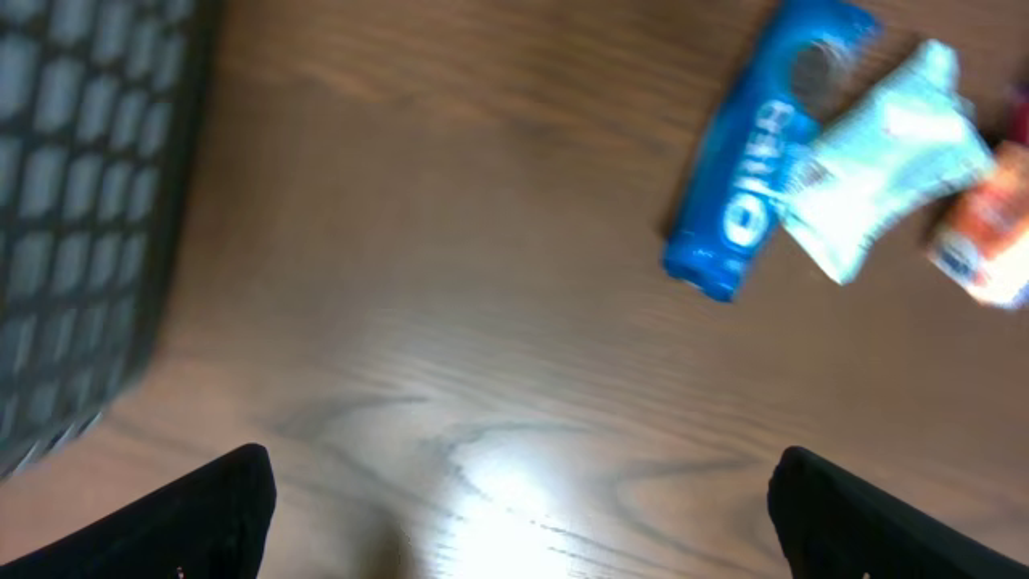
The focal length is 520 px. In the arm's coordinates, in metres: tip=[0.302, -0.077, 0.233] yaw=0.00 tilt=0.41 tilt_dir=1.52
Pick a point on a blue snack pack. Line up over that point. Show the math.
Blue snack pack: pixel (762, 129)
Spot straight below the gripper: (508, 324)
Gap right in the image ~ 0.146 m
Gap up in the image ~ 0.119 m
Image right, in the arm's axes = (cos(yaw), sin(yaw)) = (cos(0.00), sin(0.00)) = (1.000, 0.000)
Image up, in the arm's axes = (-sin(yaw), cos(yaw)) = (0.000, 1.000)
Move = gap right * image right + gap up * image up = 0.146 * (1.000, 0.000) + 0.119 * (0.000, 1.000) = (0.146, 0.119) m
Target = tip + move = (0.302, -0.077) + (0.146, 0.119) = (0.448, 0.042) m
Length of the move = sqrt(0.146**2 + 0.119**2) = 0.188 m
Lined up before the move (within 0.02 m)? 0.188 >= 0.02, so no
